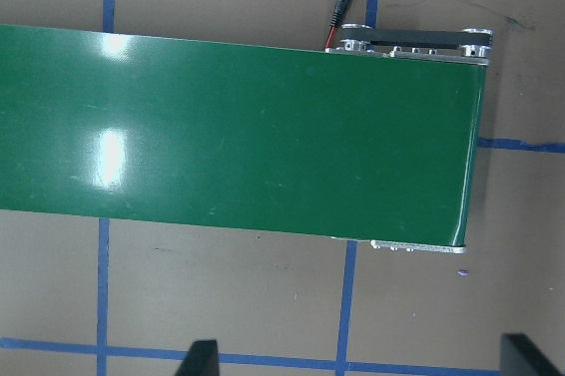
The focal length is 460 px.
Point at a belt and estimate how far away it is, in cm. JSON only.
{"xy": [240, 126], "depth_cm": 37.5}
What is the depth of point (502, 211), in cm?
45.5
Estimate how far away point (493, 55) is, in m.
0.434
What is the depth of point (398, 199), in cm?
38.4
